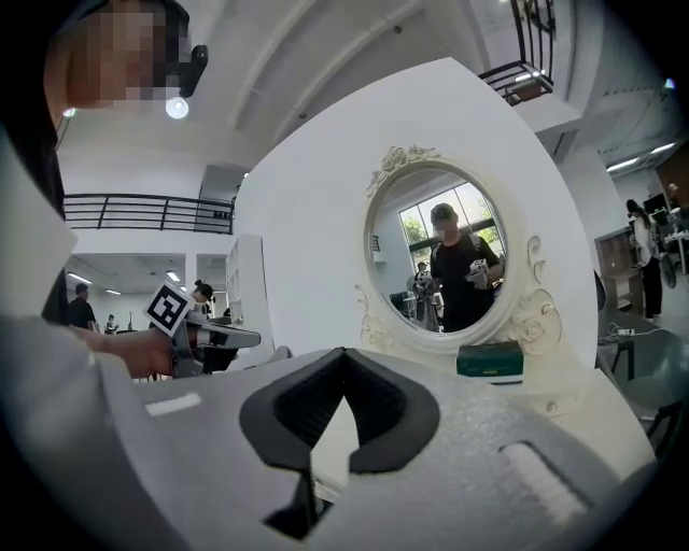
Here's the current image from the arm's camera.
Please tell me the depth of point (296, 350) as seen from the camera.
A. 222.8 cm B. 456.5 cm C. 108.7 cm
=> C
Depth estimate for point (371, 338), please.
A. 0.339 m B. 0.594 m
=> B
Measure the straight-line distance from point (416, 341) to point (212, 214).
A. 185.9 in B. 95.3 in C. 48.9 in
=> A
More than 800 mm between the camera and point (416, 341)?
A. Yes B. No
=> B
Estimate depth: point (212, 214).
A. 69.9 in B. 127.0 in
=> B
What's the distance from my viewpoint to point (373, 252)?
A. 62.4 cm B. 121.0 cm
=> A
